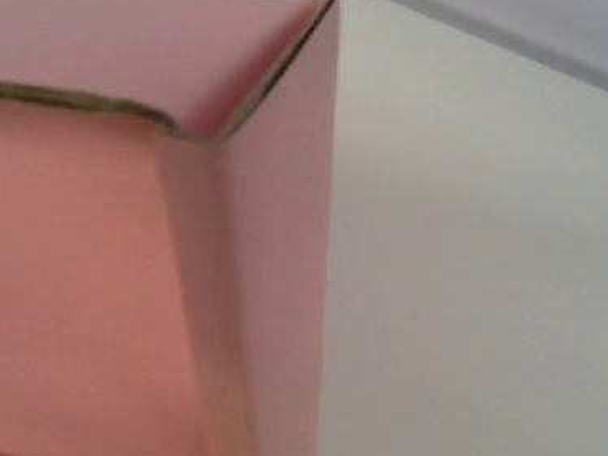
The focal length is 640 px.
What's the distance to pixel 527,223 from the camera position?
Its depth is about 39.0 centimetres.
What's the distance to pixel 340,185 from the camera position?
Its depth is about 37.2 centimetres.
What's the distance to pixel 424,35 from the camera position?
Its depth is about 45.9 centimetres.
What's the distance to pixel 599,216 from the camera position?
Its depth is about 40.7 centimetres.
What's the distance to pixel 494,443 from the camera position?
Its depth is about 30.9 centimetres.
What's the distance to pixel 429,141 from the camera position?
Its depth is about 40.7 centimetres.
